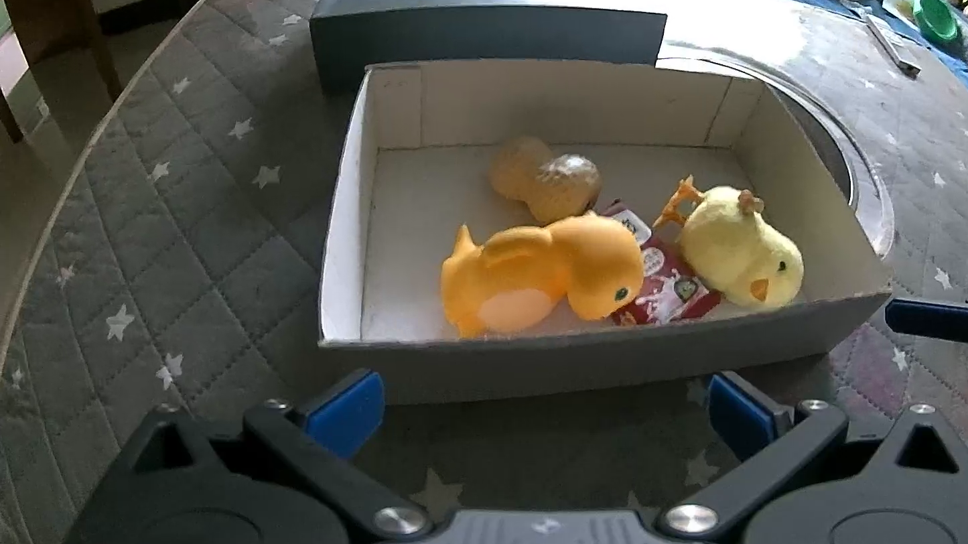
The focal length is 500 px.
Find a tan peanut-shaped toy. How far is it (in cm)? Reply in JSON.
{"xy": [560, 187], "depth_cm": 27.3}
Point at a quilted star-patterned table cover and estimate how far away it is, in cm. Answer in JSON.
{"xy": [173, 279], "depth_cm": 25.2}
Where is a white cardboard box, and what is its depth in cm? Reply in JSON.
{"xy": [426, 124], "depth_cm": 31.9}
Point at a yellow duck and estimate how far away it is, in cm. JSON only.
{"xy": [742, 257], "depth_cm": 25.3}
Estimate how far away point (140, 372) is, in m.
0.213
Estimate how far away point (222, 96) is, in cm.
35.9
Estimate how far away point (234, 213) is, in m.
0.287
